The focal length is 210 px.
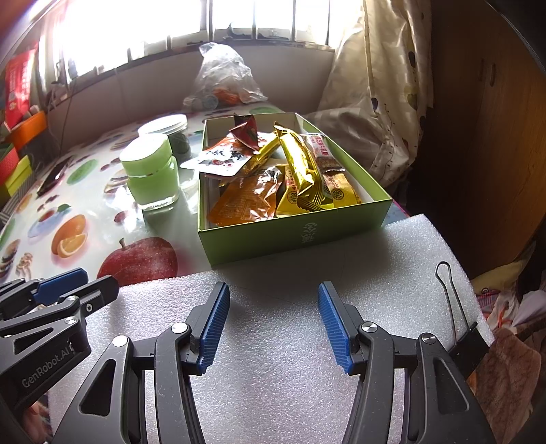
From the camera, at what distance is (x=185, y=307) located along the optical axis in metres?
0.117

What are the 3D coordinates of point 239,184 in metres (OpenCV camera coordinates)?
(-0.032, -0.047, 0.201)

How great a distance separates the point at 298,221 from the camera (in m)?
0.134

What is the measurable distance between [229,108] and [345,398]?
23.68 inches

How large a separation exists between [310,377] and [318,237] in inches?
3.74

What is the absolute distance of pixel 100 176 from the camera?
0.256m

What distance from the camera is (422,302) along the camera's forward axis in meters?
0.113

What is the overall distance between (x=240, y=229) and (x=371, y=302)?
0.096 meters

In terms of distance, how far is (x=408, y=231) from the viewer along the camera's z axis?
15.6cm

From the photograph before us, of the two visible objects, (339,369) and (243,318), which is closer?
(339,369)

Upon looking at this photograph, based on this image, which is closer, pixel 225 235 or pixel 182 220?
pixel 225 235

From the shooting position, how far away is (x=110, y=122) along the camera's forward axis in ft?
1.571

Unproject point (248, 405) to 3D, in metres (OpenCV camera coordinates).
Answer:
(-0.012, 0.088, 0.080)

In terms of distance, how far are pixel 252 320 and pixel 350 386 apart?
0.227 feet

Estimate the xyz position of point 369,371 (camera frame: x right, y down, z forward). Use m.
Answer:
(0.031, 0.044, 0.051)

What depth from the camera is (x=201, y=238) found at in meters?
0.126

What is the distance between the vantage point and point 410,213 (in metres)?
0.667

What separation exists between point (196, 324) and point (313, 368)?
6.7 cm

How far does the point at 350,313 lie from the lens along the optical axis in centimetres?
8.4

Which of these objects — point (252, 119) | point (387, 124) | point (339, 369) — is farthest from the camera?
point (387, 124)

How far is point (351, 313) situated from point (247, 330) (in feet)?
0.195

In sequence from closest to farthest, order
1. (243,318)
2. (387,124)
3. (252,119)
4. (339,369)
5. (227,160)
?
(339,369), (243,318), (227,160), (252,119), (387,124)

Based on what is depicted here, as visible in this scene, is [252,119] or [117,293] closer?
[117,293]
